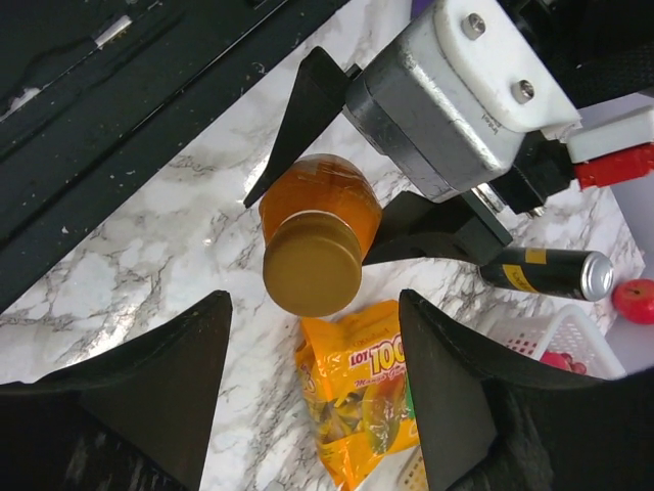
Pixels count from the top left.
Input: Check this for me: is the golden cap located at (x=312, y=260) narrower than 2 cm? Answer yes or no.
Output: No.
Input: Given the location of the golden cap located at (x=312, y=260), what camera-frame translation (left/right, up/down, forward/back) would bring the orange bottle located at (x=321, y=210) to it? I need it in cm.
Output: left: 0.3, down: 2.1, back: 2.4
